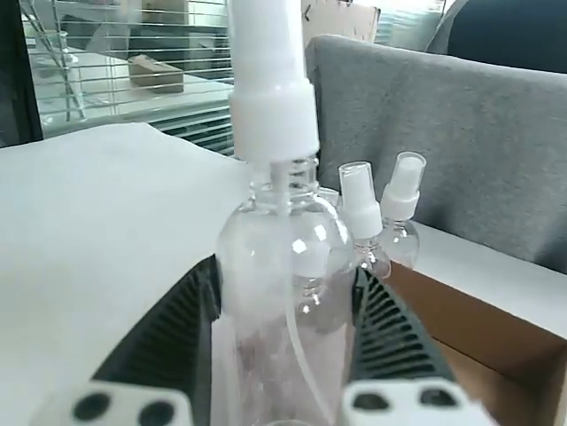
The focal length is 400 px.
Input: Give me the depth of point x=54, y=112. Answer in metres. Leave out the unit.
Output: 0.681
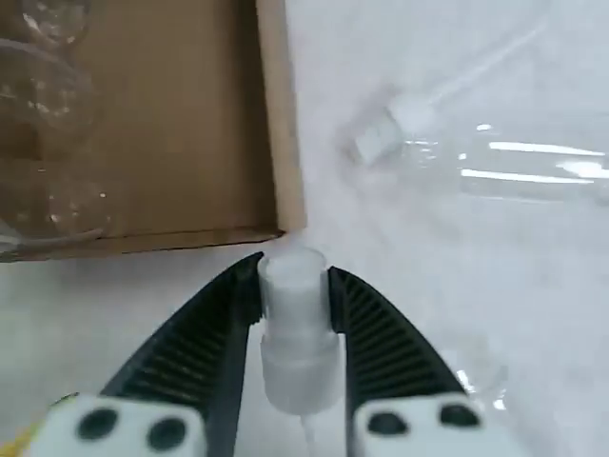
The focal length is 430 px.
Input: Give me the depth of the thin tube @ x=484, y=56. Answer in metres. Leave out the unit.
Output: 0.224
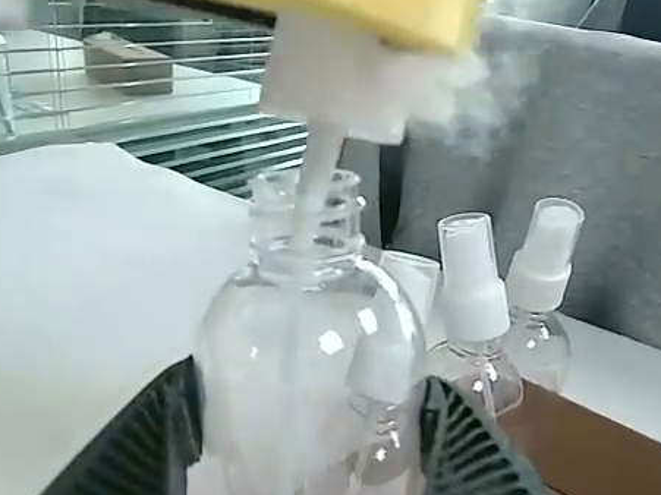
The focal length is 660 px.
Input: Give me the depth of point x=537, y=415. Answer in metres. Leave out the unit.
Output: 0.298
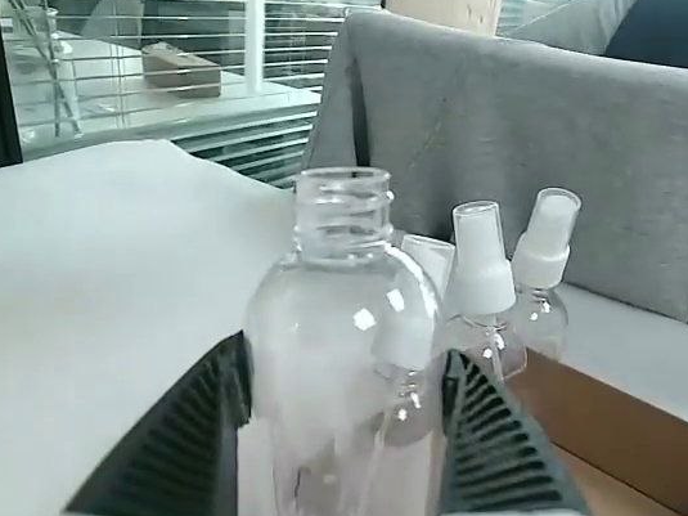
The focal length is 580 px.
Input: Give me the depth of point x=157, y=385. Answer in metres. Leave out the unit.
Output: 0.332
